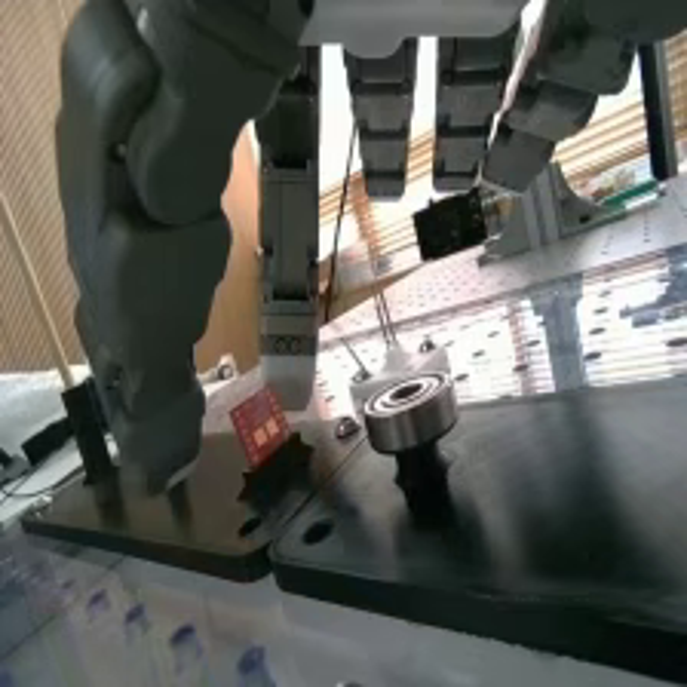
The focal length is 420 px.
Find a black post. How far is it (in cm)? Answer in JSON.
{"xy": [651, 59], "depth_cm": 150.6}
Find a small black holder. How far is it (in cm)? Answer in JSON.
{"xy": [262, 486], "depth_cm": 13.7}
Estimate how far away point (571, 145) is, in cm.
235.1
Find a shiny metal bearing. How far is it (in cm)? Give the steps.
Position in the image: (412, 412)
Edge pixels: (368, 427), (453, 399)
Apparent span = sqrt((453 - 368)^2 + (427 - 399)^2) = 89 px
Real span: about 2.1 cm
Depth = focal length * real span / apparent span = 420 * 2.1 / 89 = 9.9 cm
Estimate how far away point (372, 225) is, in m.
3.154
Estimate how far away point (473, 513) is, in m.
0.087
